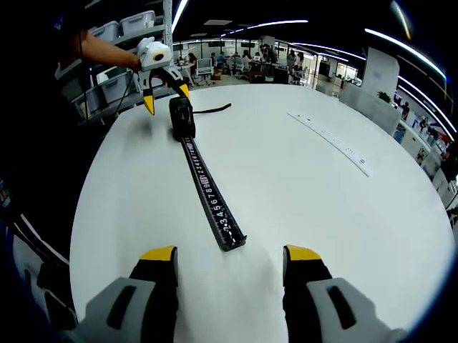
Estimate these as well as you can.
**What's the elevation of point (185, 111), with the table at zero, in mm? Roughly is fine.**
60 millimetres

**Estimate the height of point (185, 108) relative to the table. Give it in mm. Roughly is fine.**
67 millimetres

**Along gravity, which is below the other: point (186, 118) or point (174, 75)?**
point (186, 118)

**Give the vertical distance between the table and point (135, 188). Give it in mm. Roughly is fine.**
0 millimetres

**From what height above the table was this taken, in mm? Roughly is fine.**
163 millimetres

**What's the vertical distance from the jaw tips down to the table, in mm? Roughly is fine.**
30 millimetres

